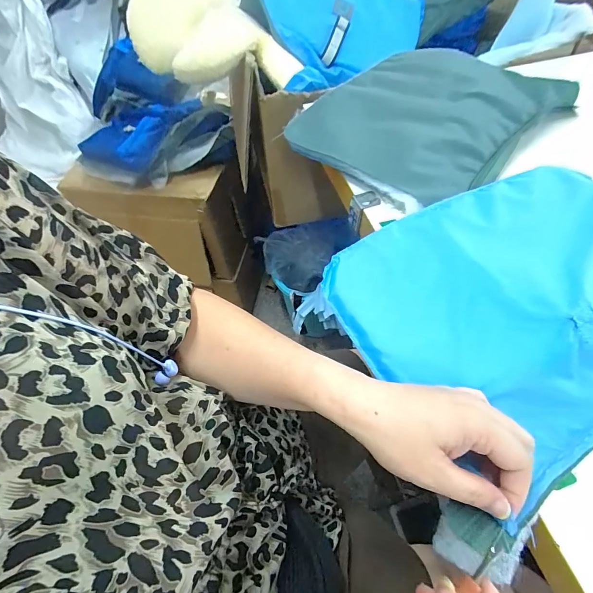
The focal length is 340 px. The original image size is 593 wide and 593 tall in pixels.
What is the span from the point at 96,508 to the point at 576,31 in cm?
88.1

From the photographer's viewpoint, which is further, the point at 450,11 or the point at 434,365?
the point at 450,11

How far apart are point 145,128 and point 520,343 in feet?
3.125

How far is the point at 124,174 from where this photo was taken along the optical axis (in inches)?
34.02

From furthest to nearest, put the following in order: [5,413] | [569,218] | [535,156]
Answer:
1. [535,156]
2. [569,218]
3. [5,413]

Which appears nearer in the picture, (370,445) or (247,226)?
(370,445)

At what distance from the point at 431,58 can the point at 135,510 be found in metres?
0.688

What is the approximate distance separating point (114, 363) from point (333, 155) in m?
0.347

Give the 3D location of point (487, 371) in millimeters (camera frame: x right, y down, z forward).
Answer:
(154, 62, 265)

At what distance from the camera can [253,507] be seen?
243 millimetres

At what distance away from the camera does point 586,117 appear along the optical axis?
1.667 feet

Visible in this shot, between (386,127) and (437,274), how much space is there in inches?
9.64

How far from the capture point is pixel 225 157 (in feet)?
2.872

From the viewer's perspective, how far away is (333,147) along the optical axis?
1.430ft

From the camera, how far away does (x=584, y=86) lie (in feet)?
1.656

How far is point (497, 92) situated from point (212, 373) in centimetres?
53.4

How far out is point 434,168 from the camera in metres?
0.417

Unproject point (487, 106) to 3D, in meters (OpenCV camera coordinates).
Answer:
(0.257, -0.250, 0.483)

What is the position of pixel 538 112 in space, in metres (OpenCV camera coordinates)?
(0.328, -0.243, 0.484)

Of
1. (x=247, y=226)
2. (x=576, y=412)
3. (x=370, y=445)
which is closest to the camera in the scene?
(x=370, y=445)

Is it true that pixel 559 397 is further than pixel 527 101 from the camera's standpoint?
No

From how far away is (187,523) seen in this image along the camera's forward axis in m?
0.192

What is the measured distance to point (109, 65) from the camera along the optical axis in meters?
0.992
